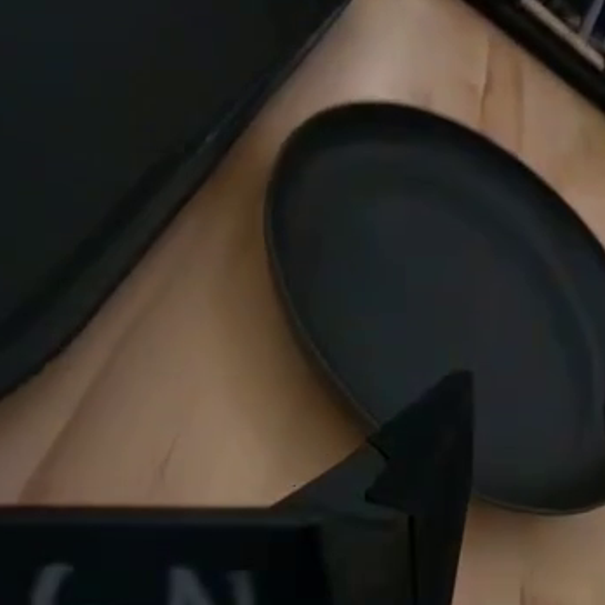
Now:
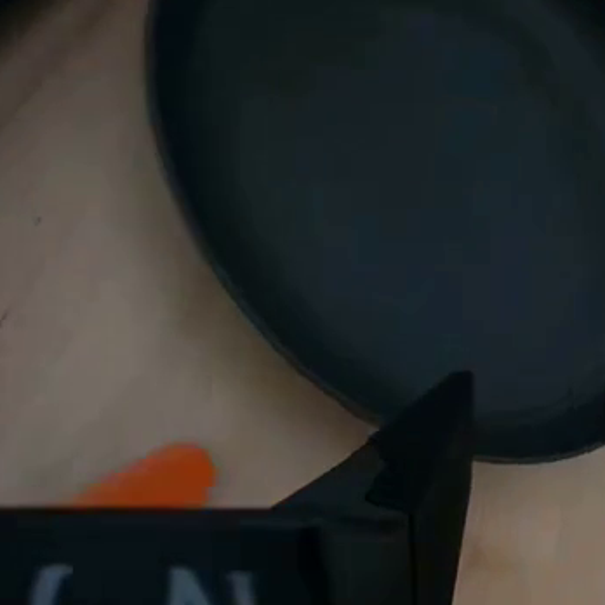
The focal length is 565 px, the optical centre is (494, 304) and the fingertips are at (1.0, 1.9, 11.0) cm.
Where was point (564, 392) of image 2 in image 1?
[566, 466]
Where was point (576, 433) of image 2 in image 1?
[581, 495]
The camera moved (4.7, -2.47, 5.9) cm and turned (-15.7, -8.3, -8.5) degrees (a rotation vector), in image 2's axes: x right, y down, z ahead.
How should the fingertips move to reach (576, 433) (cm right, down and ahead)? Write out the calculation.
Match in image 1: (581, 495)
Lens distortion: small
Without the rotation = (581, 495) rotated by (15.7, 8.3, 8.5) degrees = (643, 353)
Shift in y = 353 − 433 = -80 px
Pixels from centre = 353 − 304 = 49 px
Depth = (focal length × move down − pixels from centre × move ahead) ÷ shift = (565 × (-2.47) − 49 × 5.9) ÷ (-80) = (-1395.55 − 289.1) ÷ (-80) = -1684.65 ÷ (-80) = 21.1 cm
Right of the camera = (x − centre x) × depth ÷ focal length = (576 − 494) × 21.1 ÷ 565 = 3.1 cm
Down from the camera = (y − centre y) × depth ÷ focal length = (433 − 304) × 21.1 ÷ 565 = 4.8 cm
From the fingertips = (right, down, depth) − fingertips = (3.1, 4.8, 21.1) − (1.0, 1.9, 11.0) = (2.1, 2.9, 10.1) cm
Is that point where the fingertips would close? no
